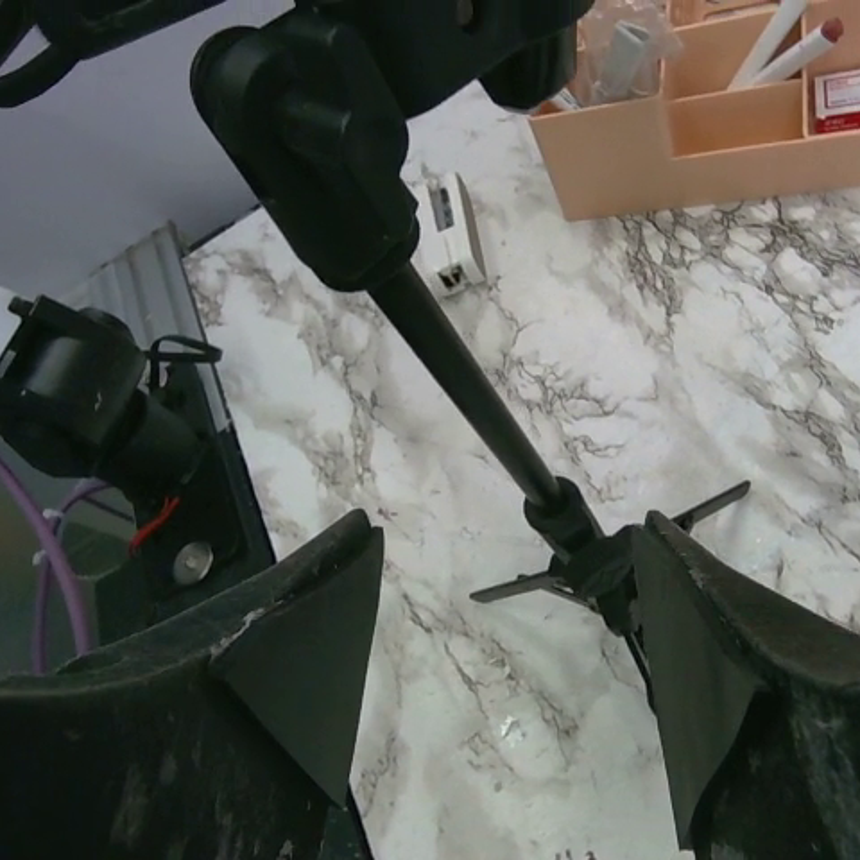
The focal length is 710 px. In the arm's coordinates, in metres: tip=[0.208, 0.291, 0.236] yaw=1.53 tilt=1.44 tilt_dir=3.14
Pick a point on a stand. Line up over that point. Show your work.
Stand: pixel (294, 97)
Where the gripper would land: (659, 718)
Error right in the image ≈ -0.002 m
Error up in the image ≈ 0.028 m
Image right, in the arm's axes = (cos(yaw), sin(yaw)) = (cos(1.53), sin(1.53)) = (0.041, 0.999)
Image up, in the arm's axes = (-sin(yaw), cos(yaw)) = (-0.999, 0.041)
Move = error right × image right + error up × image up = -0.002 × (0.041, 0.999) + 0.028 × (-0.999, 0.041) = (-0.028, -0.001) m
Goal = tip + move = (0.208, 0.291) + (-0.028, -0.001) = (0.180, 0.290) m
Distance to move = √((-0.028)² + (-0.001)²) = 0.028 m
Lined up already (within 0.02 m)? 0.028 ≥ 0.02, so no
